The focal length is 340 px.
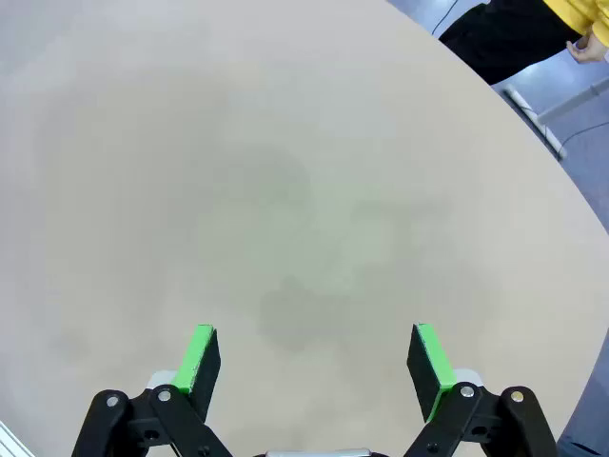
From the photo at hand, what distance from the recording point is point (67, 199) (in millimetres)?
236

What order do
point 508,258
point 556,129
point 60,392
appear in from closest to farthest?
point 60,392
point 508,258
point 556,129

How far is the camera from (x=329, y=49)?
29.3cm

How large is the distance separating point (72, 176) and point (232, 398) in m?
0.222

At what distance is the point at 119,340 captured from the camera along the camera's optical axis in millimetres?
232

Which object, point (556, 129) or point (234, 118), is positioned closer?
point (234, 118)

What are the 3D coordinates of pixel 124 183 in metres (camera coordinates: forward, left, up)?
(0.247, 0.145, 0.040)

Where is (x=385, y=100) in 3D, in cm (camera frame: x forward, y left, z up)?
(29.6, -7.4, 12.2)

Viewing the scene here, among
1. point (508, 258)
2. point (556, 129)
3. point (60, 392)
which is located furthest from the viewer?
point (556, 129)

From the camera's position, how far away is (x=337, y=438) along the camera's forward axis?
0.828ft

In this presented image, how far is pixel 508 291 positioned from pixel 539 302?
5.1cm

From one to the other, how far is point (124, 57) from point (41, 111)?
94 mm

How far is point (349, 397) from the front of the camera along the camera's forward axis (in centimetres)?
25.9

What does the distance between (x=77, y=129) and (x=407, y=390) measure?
365 mm

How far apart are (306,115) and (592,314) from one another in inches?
16.62

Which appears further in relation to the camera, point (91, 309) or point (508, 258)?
point (508, 258)

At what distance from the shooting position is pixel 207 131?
0.264 metres

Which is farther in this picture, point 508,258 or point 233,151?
point 508,258

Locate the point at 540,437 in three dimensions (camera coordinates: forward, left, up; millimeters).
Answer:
(65, -63, -55)

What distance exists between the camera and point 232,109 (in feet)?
0.885

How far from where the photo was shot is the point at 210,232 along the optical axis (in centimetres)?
25.5

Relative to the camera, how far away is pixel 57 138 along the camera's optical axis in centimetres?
24.0

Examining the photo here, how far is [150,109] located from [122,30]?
0.104m
